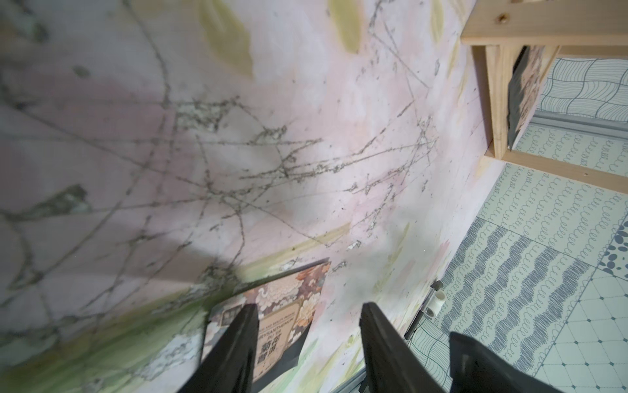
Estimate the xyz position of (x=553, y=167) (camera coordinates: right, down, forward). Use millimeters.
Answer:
(358, -33, 323)

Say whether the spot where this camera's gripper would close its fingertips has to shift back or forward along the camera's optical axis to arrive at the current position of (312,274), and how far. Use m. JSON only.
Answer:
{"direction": "forward", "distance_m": 0.046}

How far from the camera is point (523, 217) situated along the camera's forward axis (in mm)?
660

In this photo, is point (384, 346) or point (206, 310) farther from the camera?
point (206, 310)

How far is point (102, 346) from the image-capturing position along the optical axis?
0.071 metres

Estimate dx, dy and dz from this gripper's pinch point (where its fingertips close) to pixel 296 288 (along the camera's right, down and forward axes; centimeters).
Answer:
(-0.8, 0.5, 3.9)

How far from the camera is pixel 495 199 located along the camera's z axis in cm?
71.1

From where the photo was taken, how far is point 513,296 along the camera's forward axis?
623 millimetres

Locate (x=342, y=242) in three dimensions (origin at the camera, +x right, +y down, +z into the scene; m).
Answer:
(0.023, 0.033, 0.154)

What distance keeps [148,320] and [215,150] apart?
62mm

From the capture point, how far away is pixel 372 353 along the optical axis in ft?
0.276

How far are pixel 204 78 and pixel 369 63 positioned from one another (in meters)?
0.076

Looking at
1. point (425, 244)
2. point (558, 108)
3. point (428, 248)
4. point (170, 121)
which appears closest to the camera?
point (170, 121)

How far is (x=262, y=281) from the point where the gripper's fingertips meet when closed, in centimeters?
3.1

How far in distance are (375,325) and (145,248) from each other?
0.265 ft

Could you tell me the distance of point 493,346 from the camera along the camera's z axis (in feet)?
2.029

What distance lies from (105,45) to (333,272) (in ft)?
0.513

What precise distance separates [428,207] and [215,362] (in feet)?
0.871

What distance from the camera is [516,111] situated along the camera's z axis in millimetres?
267

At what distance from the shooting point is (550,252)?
0.606 meters

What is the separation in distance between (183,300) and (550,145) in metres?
0.996

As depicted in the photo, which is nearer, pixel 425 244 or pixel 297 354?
pixel 297 354

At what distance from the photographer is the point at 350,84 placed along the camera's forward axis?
100mm

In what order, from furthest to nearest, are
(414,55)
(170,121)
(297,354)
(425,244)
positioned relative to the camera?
(425,244), (297,354), (414,55), (170,121)

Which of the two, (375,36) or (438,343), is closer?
(375,36)

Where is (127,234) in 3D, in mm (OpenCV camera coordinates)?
(-53, 12, 64)

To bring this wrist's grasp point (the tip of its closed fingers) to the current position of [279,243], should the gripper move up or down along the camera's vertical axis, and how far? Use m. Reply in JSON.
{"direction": "up", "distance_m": 0.026}
